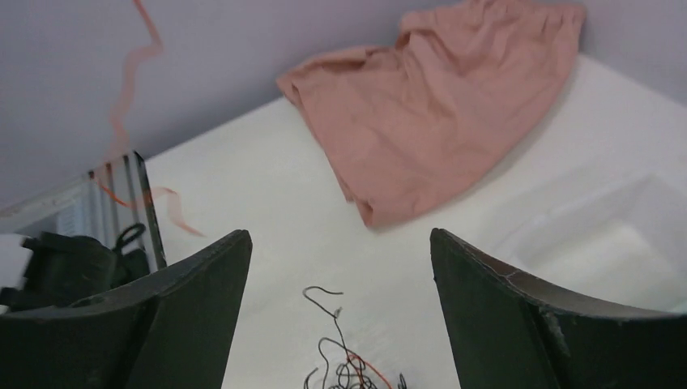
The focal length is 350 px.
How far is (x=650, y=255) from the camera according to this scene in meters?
0.359

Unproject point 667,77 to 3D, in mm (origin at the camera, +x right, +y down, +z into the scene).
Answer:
(461, -168, 493)

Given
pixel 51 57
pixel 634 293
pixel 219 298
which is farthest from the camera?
pixel 51 57

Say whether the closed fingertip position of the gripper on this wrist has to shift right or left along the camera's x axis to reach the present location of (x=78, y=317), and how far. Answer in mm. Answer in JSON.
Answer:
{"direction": "left", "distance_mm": 40}

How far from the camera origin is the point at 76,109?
51.9 centimetres

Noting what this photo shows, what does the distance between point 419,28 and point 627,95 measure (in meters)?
0.318

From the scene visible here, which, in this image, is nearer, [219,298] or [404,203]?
[219,298]

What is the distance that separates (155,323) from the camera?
75mm

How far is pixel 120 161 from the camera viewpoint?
0.587m

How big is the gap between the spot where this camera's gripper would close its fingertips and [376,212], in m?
0.258

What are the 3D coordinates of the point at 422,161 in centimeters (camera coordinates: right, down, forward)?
(10.7, -4.5, 46.5)

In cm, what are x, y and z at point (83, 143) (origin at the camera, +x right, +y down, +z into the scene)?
(-41.3, -8.3, 55.5)

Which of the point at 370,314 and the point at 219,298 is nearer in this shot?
the point at 219,298

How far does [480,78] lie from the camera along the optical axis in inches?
21.60

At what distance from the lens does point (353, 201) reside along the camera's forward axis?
46.0 centimetres

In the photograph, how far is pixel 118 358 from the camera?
0.063m

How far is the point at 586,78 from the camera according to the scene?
0.528 meters

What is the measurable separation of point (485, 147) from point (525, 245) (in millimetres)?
142

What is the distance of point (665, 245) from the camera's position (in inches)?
13.82

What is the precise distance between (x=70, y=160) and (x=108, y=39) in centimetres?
21.5

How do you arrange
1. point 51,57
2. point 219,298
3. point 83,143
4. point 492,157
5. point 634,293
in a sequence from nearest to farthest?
point 219,298, point 634,293, point 492,157, point 51,57, point 83,143

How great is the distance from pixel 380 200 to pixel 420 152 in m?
0.098

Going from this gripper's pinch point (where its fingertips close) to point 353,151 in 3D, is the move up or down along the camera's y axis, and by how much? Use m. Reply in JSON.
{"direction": "up", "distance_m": 0.077}

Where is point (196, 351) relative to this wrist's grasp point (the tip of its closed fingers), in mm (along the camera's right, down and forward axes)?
(-38, 26, -54)

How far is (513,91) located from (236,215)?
43.4 cm

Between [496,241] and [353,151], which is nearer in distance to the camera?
[496,241]

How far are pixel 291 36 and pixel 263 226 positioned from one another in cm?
33.9
